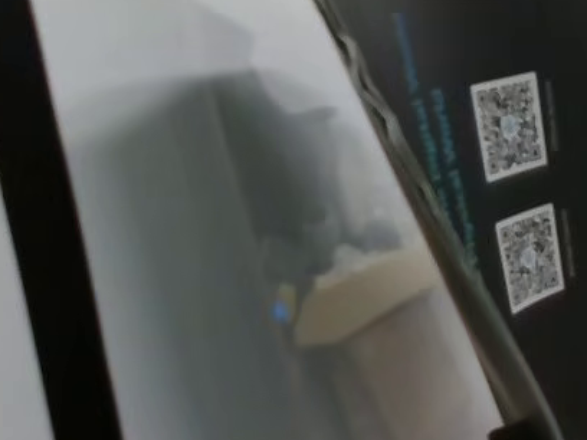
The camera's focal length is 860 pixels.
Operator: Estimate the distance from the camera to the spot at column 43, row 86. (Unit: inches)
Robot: 6.0in
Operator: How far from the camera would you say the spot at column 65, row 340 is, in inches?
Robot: 5.8in
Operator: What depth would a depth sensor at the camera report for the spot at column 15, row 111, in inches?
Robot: 5.8in
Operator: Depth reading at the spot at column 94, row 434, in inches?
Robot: 5.9in
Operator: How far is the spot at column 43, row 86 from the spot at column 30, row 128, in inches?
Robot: 0.3in
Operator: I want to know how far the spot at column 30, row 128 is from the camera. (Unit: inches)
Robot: 5.9in
